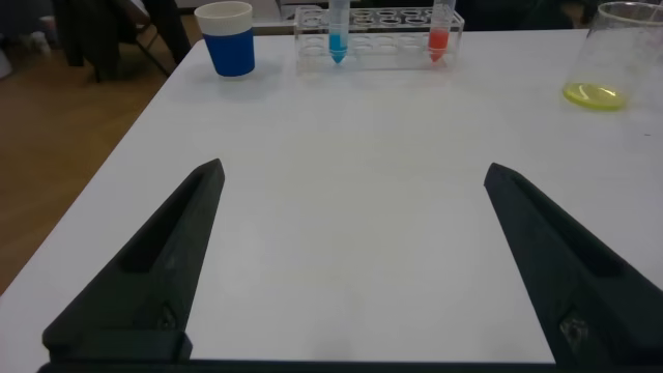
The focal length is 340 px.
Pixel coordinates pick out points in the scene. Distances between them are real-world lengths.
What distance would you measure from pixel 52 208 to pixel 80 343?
162.1 centimetres

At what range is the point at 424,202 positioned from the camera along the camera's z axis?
12.23 inches

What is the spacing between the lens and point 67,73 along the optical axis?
2.23m

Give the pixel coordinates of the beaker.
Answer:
[610, 57]

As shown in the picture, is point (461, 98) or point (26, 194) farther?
point (26, 194)

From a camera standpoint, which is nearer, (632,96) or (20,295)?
(20,295)

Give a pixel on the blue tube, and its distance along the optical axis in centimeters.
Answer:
(338, 29), 46.6 centimeters

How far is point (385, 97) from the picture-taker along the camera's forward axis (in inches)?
17.70

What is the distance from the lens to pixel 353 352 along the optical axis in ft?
0.71

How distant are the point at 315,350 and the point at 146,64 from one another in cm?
260.0

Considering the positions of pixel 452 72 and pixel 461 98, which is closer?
pixel 461 98

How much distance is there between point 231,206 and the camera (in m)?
0.31

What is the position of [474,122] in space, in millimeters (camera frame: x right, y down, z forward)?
(180, -76, 404)

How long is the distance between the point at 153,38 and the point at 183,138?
2690 mm

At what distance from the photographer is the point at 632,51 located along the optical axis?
0.36m

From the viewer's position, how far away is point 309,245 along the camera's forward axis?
28.0 cm

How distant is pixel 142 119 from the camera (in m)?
0.42

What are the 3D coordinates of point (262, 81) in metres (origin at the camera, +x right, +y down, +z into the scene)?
(-0.093, -0.153, 0.491)

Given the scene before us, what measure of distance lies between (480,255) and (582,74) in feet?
1.01
